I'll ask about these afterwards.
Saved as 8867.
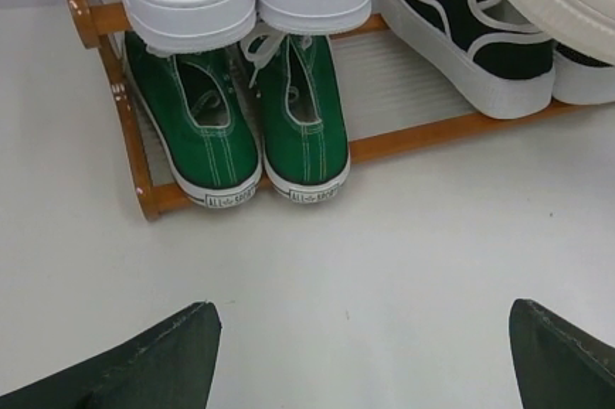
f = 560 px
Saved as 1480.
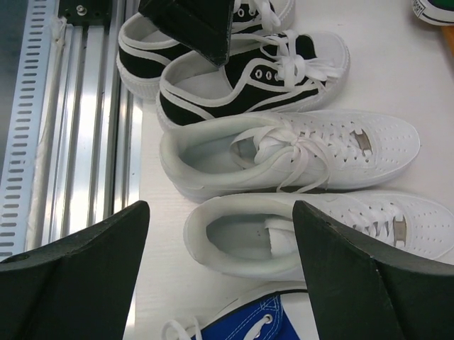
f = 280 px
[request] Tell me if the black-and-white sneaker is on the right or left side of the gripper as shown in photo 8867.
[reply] right
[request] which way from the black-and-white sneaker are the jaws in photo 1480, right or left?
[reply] right
